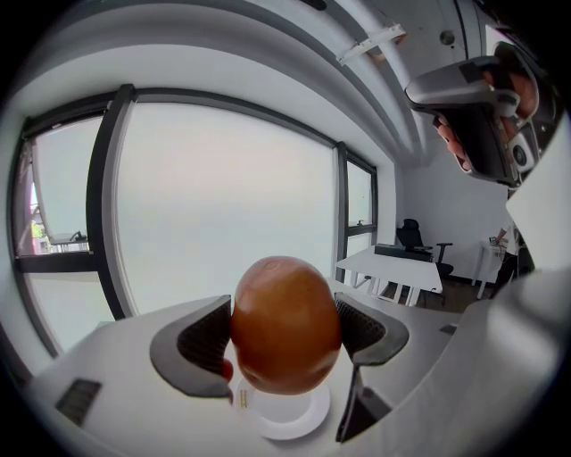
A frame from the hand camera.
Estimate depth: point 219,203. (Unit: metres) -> 0.669m
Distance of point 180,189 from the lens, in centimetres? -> 54.9cm
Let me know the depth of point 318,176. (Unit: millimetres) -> 1085mm
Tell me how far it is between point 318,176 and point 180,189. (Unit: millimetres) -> 996mm
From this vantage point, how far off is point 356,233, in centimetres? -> 136.0cm
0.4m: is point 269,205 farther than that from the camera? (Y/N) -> Y
